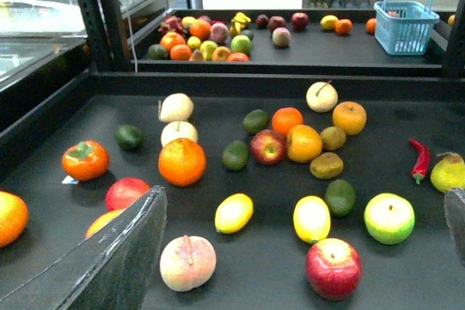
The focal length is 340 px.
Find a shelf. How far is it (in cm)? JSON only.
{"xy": [386, 127], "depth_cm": 91.8}
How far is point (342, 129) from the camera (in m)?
0.848
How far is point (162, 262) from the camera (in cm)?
50.0
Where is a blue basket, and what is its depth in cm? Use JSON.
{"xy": [406, 24], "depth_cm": 132.0}
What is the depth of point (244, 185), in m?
0.722
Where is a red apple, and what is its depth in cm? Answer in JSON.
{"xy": [333, 268], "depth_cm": 48.6}
